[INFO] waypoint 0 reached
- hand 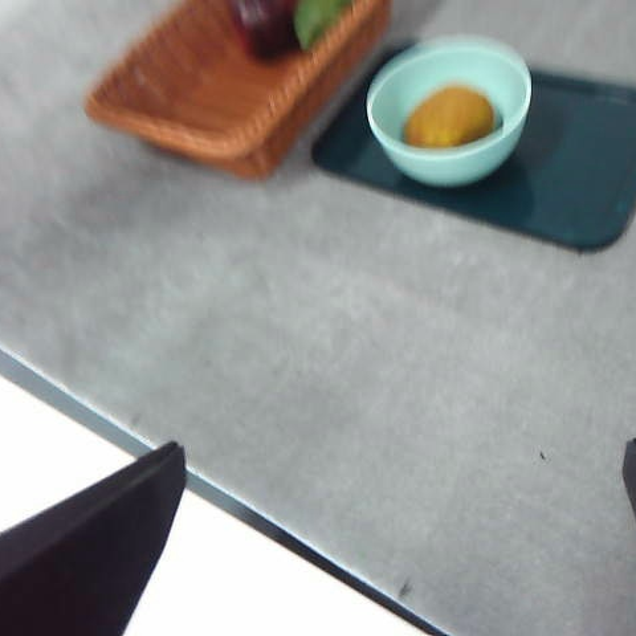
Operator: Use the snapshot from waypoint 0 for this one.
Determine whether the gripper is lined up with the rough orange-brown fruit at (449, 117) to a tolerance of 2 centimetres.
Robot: No.
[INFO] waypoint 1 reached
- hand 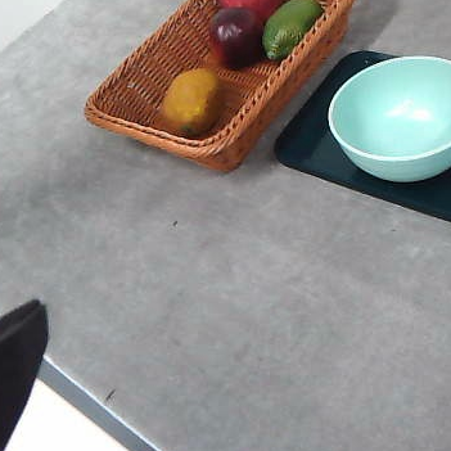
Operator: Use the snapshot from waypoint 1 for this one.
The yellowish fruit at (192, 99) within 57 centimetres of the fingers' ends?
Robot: Yes.
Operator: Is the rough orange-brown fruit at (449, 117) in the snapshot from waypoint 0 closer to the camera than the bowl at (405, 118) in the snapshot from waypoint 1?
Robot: Yes.
